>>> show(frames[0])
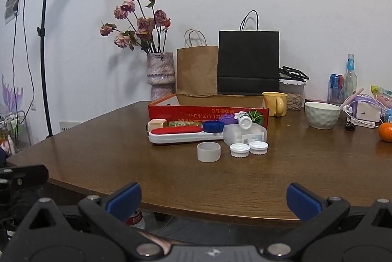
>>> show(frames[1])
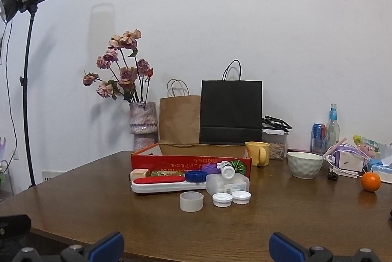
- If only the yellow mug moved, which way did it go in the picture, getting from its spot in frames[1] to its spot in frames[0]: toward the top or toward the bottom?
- Toward the top.
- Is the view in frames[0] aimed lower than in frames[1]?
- Yes.
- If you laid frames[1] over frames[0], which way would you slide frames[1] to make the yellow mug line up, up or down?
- Up.
